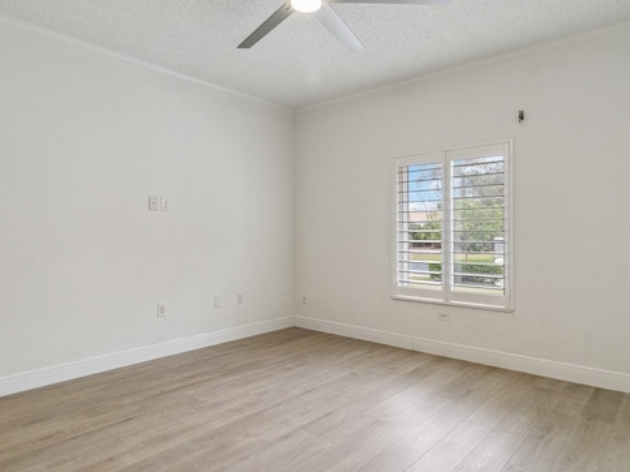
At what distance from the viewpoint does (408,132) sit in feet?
14.4

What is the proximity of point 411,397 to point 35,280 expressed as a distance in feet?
9.95

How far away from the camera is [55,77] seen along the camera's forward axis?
11.3 ft

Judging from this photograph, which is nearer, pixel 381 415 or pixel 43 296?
pixel 381 415

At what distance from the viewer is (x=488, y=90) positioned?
3829 mm

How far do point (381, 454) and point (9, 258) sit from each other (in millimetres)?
2998

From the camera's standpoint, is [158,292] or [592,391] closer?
[592,391]

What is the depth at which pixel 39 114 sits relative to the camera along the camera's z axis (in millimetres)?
3365

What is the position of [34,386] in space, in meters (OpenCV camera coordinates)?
(-2.18, 1.18, 3.29)

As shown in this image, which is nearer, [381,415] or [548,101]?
[381,415]

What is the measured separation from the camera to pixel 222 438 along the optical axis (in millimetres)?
2458

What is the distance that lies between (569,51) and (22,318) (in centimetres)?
482

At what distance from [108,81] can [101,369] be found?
254 centimetres

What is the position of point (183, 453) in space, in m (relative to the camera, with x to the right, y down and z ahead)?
(-0.72, 1.19, 2.29)

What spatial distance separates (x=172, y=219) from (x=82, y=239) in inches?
34.0

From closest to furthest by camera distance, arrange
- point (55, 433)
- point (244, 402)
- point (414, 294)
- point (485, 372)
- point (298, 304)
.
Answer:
point (55, 433) < point (244, 402) < point (485, 372) < point (414, 294) < point (298, 304)

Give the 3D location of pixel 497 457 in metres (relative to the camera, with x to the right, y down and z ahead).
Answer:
(0.99, 1.19, 2.23)

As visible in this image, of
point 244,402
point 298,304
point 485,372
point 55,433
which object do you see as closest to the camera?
point 55,433

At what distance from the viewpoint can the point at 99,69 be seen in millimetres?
3699

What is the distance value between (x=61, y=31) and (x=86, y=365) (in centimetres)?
274

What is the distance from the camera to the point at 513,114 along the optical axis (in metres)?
3.69

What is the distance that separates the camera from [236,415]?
9.12ft

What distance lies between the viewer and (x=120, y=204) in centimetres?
383
